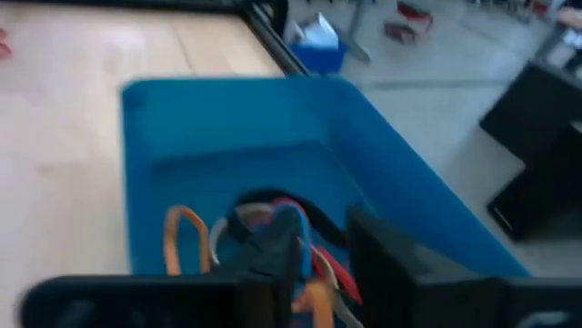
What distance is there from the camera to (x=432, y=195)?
20.7 cm

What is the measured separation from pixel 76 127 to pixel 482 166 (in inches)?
81.19

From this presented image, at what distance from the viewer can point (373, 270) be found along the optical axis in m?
0.077

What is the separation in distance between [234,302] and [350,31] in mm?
3051

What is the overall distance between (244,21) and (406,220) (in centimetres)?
43.6

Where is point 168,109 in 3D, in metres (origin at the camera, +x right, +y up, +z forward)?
(-0.093, 0.042, 0.220)

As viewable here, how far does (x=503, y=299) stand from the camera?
0.116 feet

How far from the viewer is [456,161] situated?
1.773 meters

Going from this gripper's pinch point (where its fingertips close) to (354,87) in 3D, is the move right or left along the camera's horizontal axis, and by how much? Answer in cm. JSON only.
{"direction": "right", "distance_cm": 4.5}

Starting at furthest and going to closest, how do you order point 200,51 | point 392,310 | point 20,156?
point 200,51, point 20,156, point 392,310

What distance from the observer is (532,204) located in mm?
1425

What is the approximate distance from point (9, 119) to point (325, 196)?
0.886ft

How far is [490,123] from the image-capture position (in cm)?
207.7

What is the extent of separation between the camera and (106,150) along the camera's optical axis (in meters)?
0.242

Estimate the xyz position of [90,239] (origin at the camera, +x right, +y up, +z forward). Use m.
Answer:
(-0.130, -0.047, 0.188)

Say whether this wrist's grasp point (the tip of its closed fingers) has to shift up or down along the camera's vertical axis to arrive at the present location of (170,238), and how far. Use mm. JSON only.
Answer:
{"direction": "down", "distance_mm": 29}

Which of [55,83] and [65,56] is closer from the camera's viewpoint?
[55,83]

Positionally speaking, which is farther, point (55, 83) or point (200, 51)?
point (200, 51)

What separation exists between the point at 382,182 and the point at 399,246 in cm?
18.0

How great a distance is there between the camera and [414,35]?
3053 mm

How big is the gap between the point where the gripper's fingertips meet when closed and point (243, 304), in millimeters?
73

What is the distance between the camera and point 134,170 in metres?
0.175

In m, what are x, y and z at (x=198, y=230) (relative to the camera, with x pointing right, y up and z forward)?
(-0.065, -0.045, 0.205)

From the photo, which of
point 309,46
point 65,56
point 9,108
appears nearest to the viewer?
point 9,108

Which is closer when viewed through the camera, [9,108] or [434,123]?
[9,108]

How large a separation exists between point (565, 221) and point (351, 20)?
226.3 centimetres

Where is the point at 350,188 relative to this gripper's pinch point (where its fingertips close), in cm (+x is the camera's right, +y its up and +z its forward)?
(4.3, -0.2, 16.1)
